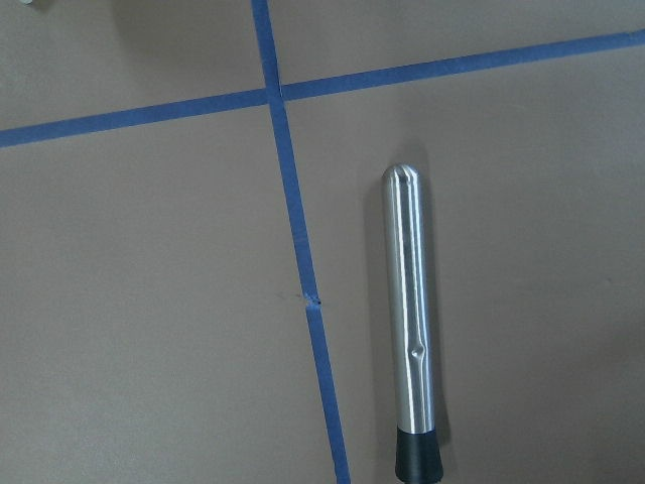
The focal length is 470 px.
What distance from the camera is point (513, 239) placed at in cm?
31.7

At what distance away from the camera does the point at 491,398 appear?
331 mm

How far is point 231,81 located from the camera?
0.291m

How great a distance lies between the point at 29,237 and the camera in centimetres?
29.5

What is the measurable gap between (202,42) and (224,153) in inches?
2.67

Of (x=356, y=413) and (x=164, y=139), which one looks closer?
(x=164, y=139)

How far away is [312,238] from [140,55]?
154mm

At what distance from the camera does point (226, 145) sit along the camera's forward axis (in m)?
0.296

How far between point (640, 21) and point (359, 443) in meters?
0.339

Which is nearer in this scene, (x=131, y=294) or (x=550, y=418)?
(x=131, y=294)

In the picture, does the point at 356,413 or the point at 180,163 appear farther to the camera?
the point at 356,413

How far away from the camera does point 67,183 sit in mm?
292

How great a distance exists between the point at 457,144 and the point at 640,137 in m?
0.126

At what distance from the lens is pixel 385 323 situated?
1.045 ft

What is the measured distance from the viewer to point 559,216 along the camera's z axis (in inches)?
12.48

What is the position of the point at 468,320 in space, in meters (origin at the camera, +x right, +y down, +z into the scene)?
(0.100, 0.052, 0.322)

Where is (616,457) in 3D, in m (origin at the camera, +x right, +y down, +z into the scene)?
(0.217, 0.157, 0.344)

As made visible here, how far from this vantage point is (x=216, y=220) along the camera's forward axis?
30.2 centimetres

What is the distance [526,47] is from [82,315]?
0.335 m

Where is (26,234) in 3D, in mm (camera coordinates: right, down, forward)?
(-187, -6, 295)

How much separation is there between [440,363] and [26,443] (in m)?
0.285
